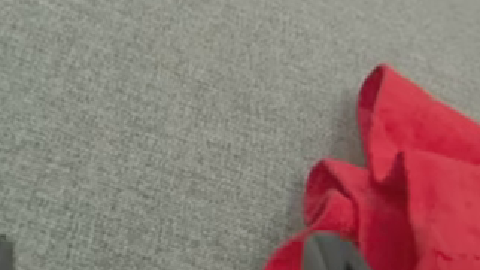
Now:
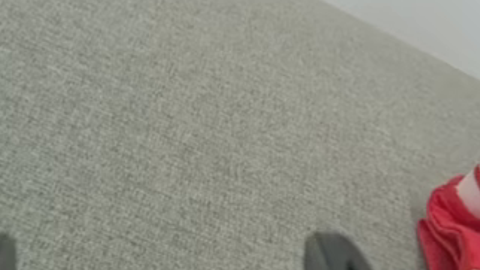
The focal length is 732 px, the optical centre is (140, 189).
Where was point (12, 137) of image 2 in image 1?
[3, 83]
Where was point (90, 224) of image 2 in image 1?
[95, 176]
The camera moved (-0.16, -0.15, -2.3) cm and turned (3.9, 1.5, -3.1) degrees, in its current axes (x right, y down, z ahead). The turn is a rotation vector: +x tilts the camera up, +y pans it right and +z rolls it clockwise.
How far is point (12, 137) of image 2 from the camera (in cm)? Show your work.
In image 1: (3, 83)
Lens distortion: small
Without the rotation = (3, 83) rotated by (-3.9, -1.5, 3.1) degrees = (-11, 125)
Parallax in x = -11 − 12 = -23 px
Pixels from centre = -11 − 140 = -151 px
Depth = (focal length × move right − pixels from centre × move ahead) ÷ parallax = (732 × (-0.16) − (-151) × (-2.3)) ÷ (-23) = (-117.12 − 347.3) ÷ (-23) = -464.42 ÷ (-23) = 20.2 cm
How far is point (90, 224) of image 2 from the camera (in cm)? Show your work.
In image 1: (95, 176)
Lens distortion: small
Without the rotation = (95, 176) rotated by (-3.9, -1.5, 3.1) degrees = (75, 223)
Parallax in x = 75 − 90 = -15 px
Pixels from centre = 75 − 140 = -65 px
Depth = (focal length × move right − pixels from centre × move ahead) ÷ parallax = (732 × (-0.16) − (-65) × (-2.3)) ÷ (-15) = (-117.12 − 149.5) ÷ (-15) = -266.62 ÷ (-15) = 17.8 cm
